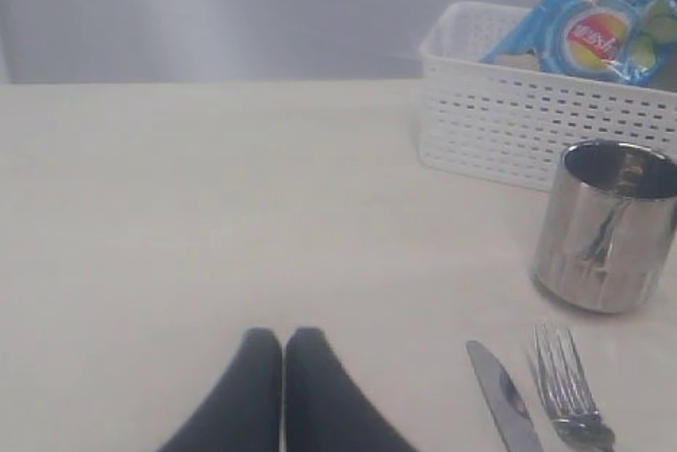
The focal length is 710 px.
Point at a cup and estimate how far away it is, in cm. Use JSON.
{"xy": [590, 207], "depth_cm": 37.6}
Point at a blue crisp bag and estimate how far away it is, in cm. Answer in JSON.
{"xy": [606, 25], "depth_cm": 50.0}
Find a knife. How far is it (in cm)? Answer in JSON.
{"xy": [508, 409], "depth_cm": 34.7}
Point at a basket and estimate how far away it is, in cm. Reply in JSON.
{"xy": [498, 123], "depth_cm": 50.1}
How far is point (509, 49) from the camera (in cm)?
53.7
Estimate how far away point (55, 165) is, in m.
0.553
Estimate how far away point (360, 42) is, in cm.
79.6
